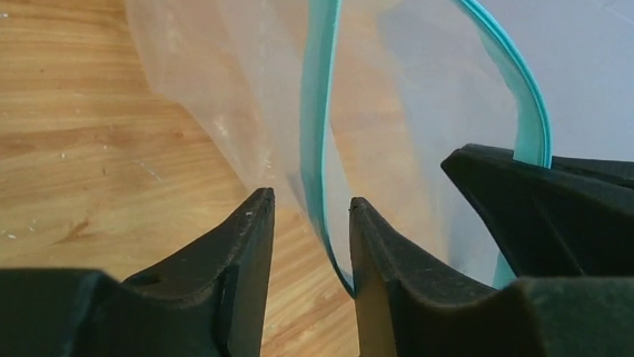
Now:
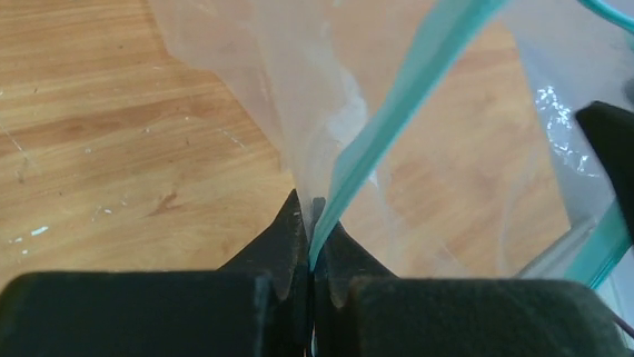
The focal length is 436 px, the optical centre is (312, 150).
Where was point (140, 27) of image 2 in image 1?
[64, 54]
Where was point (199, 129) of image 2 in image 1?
[117, 159]
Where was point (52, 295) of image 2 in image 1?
on the gripper
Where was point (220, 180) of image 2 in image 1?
[135, 211]
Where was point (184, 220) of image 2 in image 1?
[94, 250]
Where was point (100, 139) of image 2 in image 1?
[11, 160]
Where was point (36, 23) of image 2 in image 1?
out of view
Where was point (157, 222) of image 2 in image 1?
[65, 251]
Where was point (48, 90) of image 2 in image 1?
out of view
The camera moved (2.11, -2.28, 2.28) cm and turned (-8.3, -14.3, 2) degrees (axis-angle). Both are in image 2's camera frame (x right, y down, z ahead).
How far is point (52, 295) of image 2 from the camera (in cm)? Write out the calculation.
Match in image 1: it moves with the camera, so can't triangulate
Depth by eye ≈ 3.3 cm
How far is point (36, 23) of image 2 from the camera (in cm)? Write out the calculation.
Match in image 1: out of view, so can't triangulate
Depth by eye ≈ 26.7 cm
